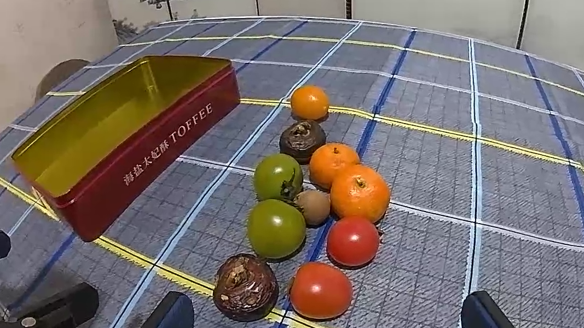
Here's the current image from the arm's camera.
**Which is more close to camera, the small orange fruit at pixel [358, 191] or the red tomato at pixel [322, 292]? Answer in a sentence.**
Of the small orange fruit at pixel [358, 191] and the red tomato at pixel [322, 292], the lower depth value goes to the red tomato.

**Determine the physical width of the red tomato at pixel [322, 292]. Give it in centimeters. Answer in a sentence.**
A gripper closing on the red tomato at pixel [322, 292] needs an opening of about 3.3 cm.

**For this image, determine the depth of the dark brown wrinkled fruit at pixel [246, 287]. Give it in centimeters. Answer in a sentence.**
Looking through the camera, the dark brown wrinkled fruit at pixel [246, 287] is about 17.7 cm away.

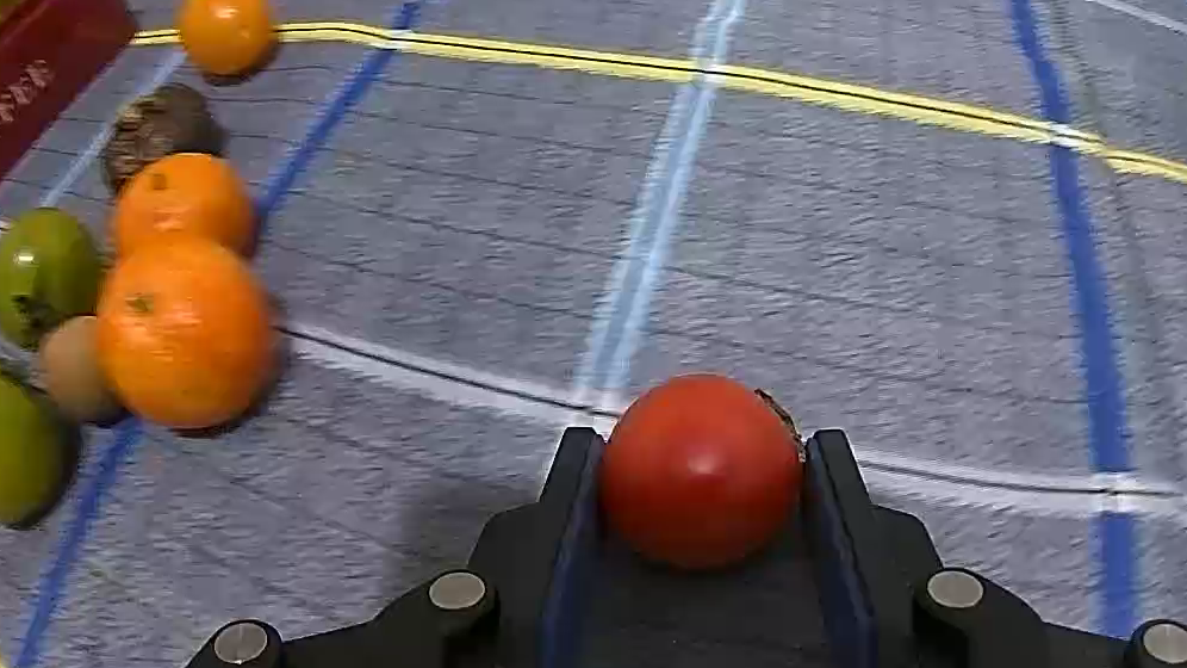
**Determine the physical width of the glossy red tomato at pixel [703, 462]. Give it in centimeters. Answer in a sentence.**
A gripper closing on the glossy red tomato at pixel [703, 462] needs an opening of about 2.9 cm.

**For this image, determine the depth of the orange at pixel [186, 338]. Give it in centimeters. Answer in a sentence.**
Looking through the camera, the orange at pixel [186, 338] is about 11.3 cm away.

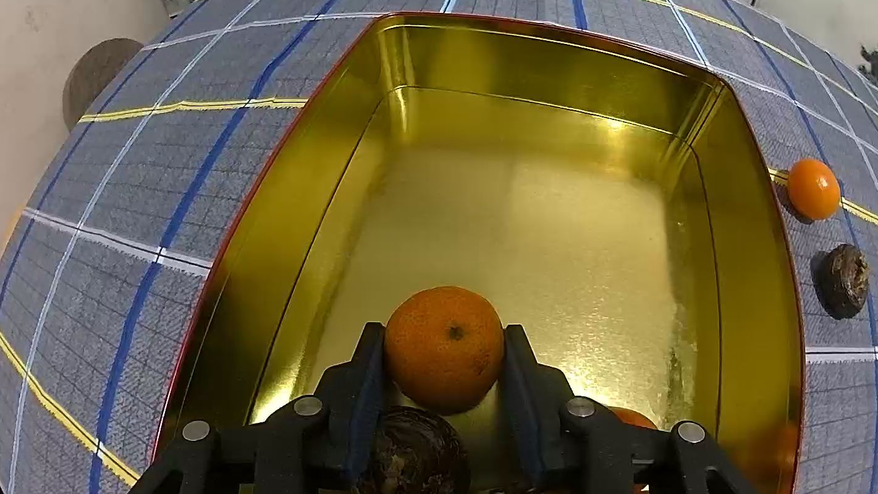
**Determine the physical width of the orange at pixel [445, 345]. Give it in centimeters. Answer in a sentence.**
A gripper closing on the orange at pixel [445, 345] needs an opening of about 3.5 cm.

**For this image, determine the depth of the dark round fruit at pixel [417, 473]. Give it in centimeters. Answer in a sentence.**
Looking through the camera, the dark round fruit at pixel [417, 473] is about 8.7 cm away.

